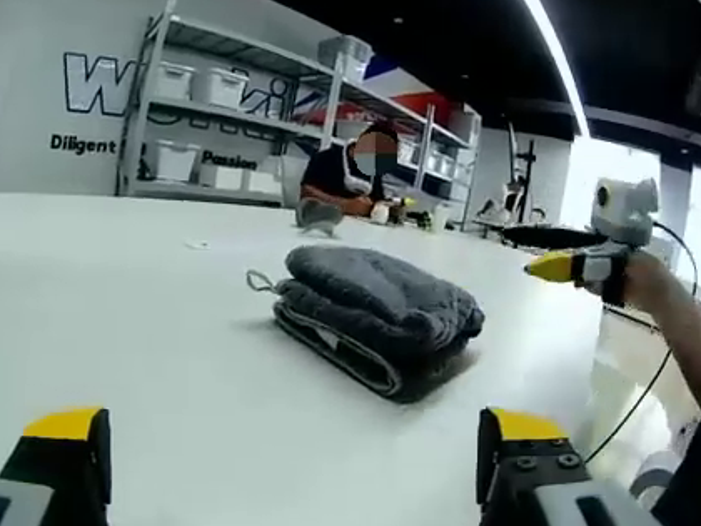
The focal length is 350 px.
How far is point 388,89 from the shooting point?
4.101 meters

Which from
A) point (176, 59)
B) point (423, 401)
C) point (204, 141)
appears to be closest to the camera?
point (423, 401)

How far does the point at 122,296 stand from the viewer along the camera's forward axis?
1.010 feet

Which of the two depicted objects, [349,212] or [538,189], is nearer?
[349,212]

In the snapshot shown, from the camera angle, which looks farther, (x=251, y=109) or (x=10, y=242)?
(x=251, y=109)

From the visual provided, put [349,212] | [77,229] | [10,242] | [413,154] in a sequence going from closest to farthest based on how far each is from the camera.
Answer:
1. [10,242]
2. [77,229]
3. [349,212]
4. [413,154]

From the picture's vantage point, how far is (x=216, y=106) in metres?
1.954

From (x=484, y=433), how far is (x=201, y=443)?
0.148 metres

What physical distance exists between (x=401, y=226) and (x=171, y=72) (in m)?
1.695

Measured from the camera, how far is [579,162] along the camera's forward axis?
504.9 centimetres

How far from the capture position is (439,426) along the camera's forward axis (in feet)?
0.760

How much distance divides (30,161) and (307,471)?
8.928 feet

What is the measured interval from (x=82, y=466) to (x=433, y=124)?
4.309m

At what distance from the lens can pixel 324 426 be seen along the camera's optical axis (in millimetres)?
211

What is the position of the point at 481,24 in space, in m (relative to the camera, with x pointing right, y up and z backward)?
(1.402, 2.350, -2.766)

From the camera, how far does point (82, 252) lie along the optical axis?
1.270 feet

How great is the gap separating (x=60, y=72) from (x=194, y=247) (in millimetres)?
2381

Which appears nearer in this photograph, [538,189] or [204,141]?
[204,141]

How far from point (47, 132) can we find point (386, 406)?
2.715 metres

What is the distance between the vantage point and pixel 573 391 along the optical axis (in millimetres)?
307

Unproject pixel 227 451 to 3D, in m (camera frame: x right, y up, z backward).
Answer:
(-0.065, -0.105, -0.166)

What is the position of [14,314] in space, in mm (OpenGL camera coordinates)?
(-291, -50, -200)

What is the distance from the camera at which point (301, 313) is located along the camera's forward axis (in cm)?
31.2
